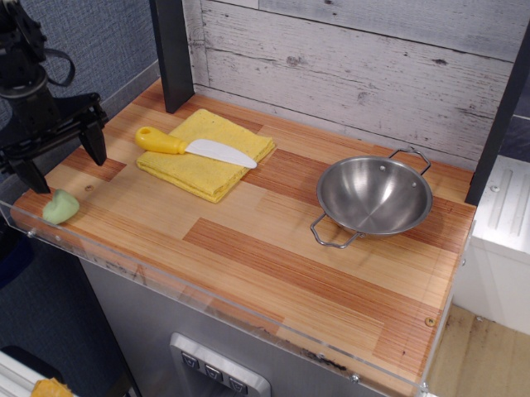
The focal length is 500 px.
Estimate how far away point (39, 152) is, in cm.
43.1
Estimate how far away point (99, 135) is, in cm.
44.8
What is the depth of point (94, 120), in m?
0.439
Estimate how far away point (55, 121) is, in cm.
41.4
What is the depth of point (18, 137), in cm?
40.9
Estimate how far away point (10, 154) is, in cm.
41.3
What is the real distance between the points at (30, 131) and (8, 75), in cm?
5.2
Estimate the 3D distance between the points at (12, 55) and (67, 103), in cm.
7.9
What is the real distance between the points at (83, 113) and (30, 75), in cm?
7.1
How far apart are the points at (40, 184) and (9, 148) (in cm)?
4.1
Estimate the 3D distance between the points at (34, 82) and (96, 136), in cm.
8.1
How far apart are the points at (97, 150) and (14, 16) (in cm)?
14.6
